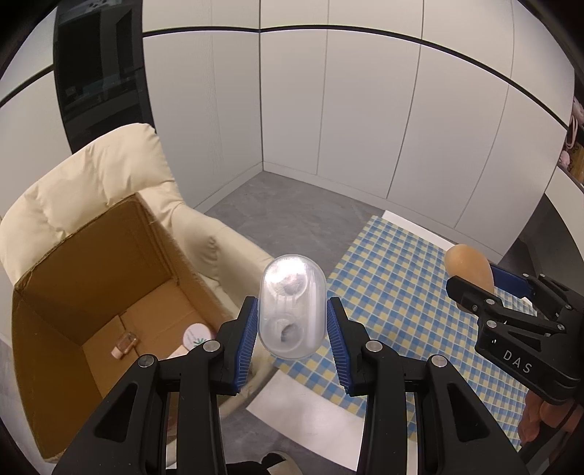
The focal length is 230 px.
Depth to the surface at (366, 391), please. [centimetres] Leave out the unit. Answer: 6.6
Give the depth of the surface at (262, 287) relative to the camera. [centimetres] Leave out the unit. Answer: 12.1
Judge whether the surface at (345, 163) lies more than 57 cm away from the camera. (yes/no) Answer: Yes.
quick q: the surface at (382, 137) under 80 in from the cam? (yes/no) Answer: Yes.
